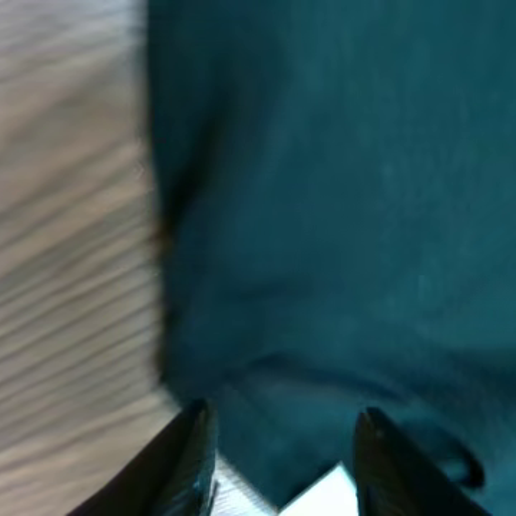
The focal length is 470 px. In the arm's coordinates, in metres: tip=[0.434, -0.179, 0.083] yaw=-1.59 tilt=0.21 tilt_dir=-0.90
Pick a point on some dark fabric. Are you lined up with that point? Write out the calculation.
Dark fabric: pixel (450, 165)
Spot straight below the gripper: (247, 275)
Offset right in the image ≈ 0.077 m
Offset up in the image ≈ 0.040 m
Image right, in the arm's axes = (cos(yaw), sin(yaw)) = (cos(-1.59), sin(-1.59)) = (-0.019, -1.000)
Image up, in the arm's axes = (-sin(yaw), cos(yaw)) = (1.000, -0.019)
Move = offset right × image right + offset up × image up = 0.077 × (-0.019, -1.000) + 0.040 × (1.000, -0.019) = (0.039, -0.078) m
Target = tip + move = (0.434, -0.179) + (0.039, -0.078) = (0.473, -0.257) m
Distance to move = √(0.039² + (-0.078)²) = 0.087 m
Lined up (within 0.02 m)? 0.087 ≥ 0.02, so no
